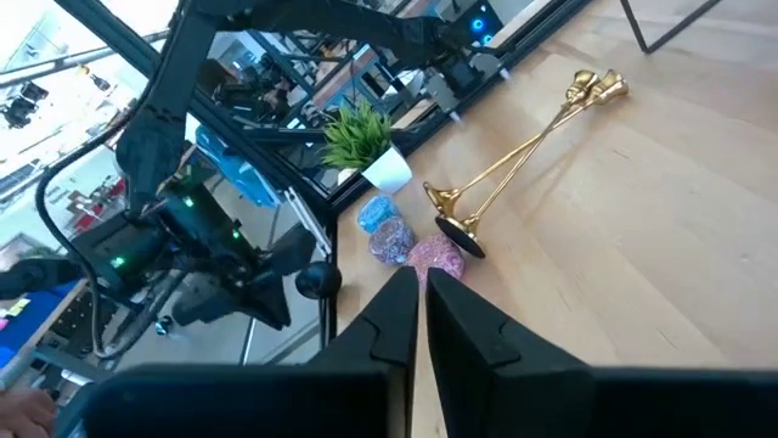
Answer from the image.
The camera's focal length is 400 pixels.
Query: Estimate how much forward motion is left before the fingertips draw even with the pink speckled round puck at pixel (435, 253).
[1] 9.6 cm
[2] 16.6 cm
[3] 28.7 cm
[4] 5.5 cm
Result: [3] 28.7 cm
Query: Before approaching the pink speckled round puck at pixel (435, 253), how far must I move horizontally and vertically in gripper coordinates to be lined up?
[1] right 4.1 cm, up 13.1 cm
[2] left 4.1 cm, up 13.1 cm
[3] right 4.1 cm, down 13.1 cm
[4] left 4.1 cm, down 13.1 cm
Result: [3] right 4.1 cm, down 13.1 cm
